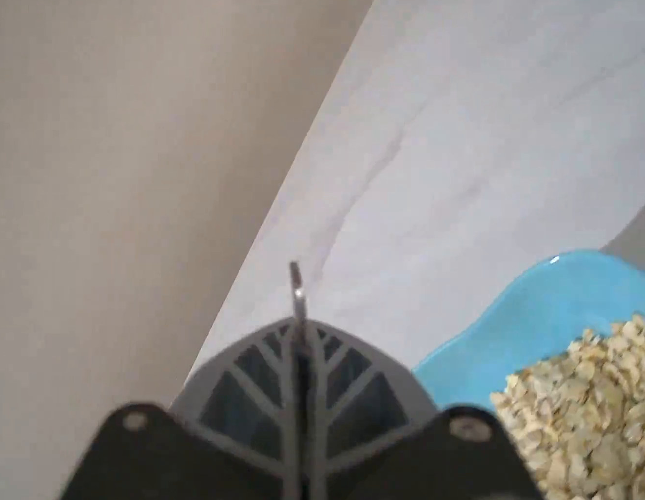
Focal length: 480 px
The range from the camera to pixel (345,231) is 51cm.
Seen from the camera, pixel (42,489) lies at a depth of 88cm.
The depth of pixel (36,282) is 83cm.
Pixel (512,479) lies at roughly 7cm from the camera.
Pixel (428,450) is at a depth of 7cm.
